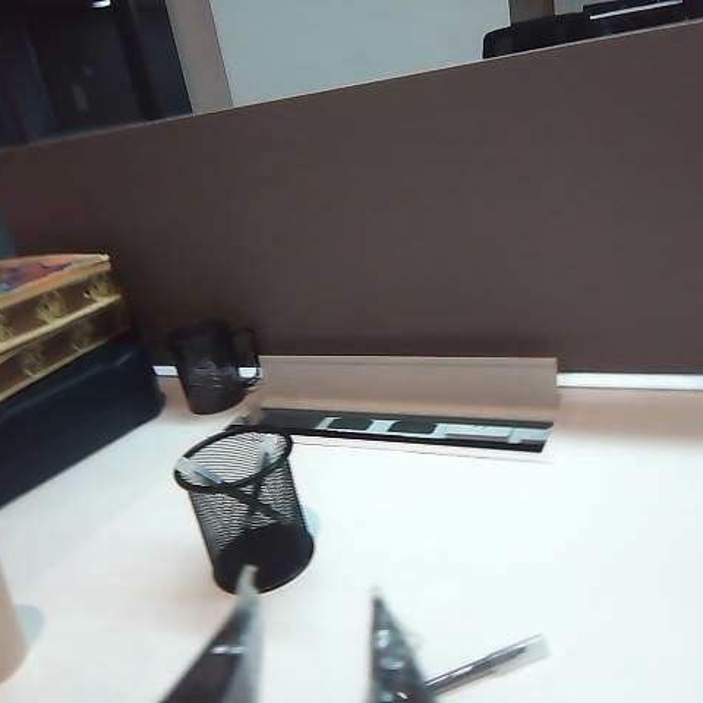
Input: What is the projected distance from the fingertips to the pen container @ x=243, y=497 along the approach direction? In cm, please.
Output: around 29 centimeters
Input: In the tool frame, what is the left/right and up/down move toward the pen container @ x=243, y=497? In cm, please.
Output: 9 centimeters left / 26 centimeters down
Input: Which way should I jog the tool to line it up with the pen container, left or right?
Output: left
